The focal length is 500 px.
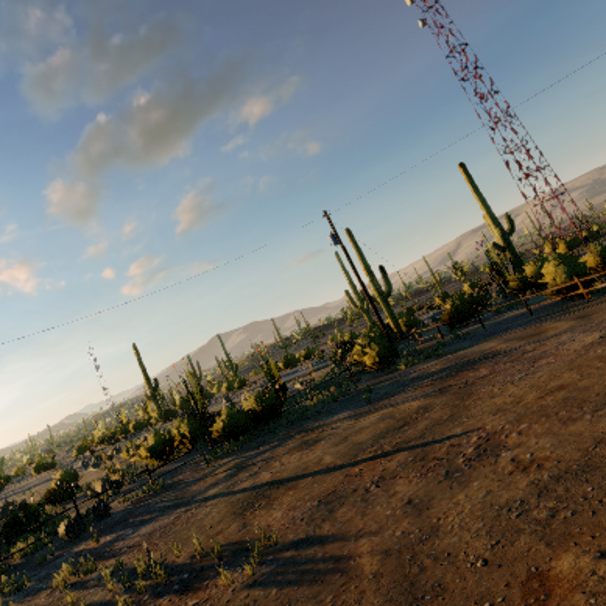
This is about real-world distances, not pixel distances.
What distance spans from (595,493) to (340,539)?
3487mm

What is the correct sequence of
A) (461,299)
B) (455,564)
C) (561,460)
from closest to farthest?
(455,564) < (561,460) < (461,299)

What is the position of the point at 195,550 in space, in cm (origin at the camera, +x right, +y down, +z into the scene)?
(-206, 451, 954)

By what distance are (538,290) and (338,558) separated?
86.4ft

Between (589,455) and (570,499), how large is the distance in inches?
44.2

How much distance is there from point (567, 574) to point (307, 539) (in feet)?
14.0

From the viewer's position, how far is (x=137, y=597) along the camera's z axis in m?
9.07

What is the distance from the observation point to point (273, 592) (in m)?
7.15

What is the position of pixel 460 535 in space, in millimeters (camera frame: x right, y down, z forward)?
(1819, 2752, 6638)

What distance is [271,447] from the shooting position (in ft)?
58.0

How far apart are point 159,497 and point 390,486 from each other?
10588 millimetres

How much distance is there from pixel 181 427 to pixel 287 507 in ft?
55.1

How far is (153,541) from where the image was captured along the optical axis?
12144 millimetres

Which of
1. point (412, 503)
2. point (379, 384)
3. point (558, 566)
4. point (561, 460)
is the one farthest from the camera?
point (379, 384)

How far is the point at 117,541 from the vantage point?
13.5m

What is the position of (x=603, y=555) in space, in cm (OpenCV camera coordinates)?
(267, 226, 520)

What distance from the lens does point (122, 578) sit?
9.60m

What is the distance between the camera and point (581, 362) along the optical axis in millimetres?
11716

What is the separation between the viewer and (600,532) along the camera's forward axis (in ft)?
18.4

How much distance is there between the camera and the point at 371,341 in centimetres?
2798

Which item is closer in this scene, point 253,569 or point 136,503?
point 253,569

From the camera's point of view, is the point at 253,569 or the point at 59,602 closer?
the point at 253,569

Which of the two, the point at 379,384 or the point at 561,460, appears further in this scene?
the point at 379,384
